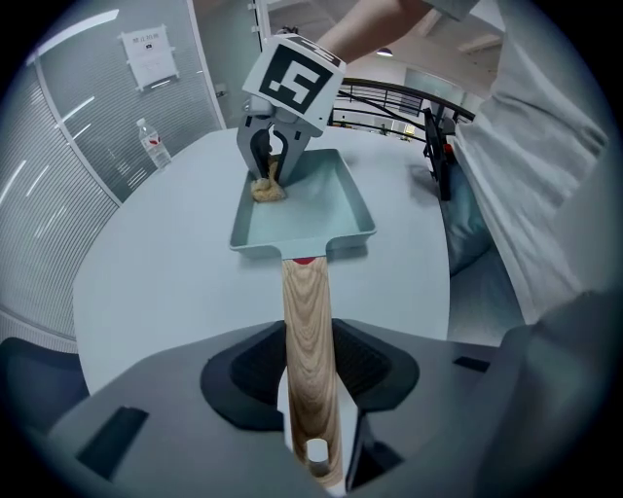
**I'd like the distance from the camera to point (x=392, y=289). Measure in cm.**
14.4

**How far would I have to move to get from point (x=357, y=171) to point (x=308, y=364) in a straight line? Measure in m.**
0.305

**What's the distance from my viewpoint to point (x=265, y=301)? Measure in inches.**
5.8

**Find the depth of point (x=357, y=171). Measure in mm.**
258

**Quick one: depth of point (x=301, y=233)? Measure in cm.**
18.7

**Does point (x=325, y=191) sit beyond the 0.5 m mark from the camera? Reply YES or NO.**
NO

